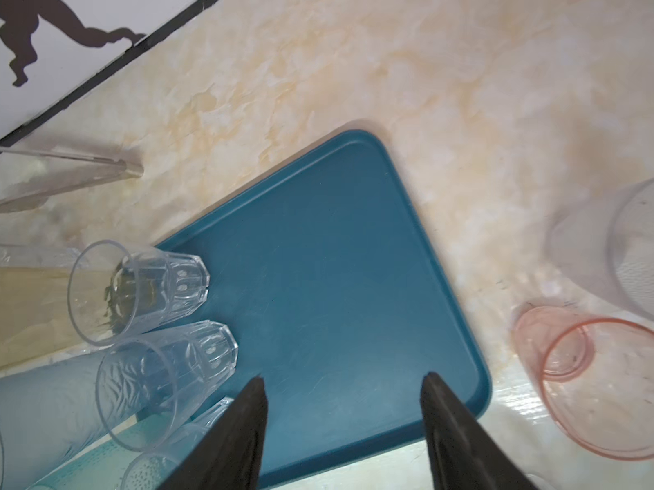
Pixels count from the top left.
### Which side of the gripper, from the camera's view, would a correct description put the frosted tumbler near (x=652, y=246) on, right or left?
Right

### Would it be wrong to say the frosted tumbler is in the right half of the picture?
No

